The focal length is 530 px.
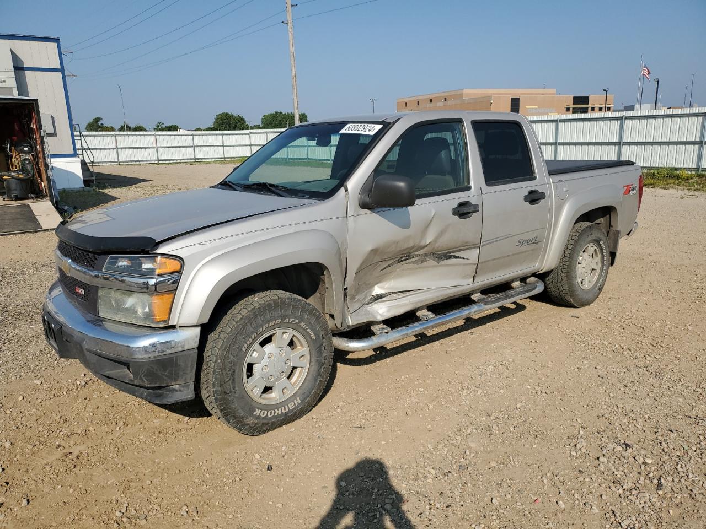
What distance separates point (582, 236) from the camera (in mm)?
5266

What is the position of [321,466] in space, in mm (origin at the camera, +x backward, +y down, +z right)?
(-3098, 1190, -187)

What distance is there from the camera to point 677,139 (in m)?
19.1

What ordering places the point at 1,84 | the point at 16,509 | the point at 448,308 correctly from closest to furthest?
1. the point at 16,509
2. the point at 448,308
3. the point at 1,84

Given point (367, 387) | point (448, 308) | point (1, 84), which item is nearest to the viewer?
point (367, 387)

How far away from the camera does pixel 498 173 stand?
4.55 m

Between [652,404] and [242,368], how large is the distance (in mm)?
2843

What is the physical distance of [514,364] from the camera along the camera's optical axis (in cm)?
435

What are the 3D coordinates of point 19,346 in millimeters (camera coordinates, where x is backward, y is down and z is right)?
(-4770, 748, -3023)

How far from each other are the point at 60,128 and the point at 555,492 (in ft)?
65.9

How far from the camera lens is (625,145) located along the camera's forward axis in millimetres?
20641

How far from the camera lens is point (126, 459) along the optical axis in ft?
10.5

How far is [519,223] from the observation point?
4641 millimetres

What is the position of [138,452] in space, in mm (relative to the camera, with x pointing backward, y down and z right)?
(-3270, 1167, -1332)

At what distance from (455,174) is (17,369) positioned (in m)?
3.94

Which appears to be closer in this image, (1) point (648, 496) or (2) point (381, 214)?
(1) point (648, 496)

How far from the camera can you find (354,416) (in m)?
3.61

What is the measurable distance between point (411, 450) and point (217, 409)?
3.94ft

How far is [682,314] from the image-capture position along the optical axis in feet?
17.7

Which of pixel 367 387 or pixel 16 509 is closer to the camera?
pixel 16 509

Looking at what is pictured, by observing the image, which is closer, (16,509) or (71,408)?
(16,509)

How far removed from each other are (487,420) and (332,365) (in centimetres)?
118

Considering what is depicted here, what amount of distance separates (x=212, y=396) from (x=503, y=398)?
2.06 m
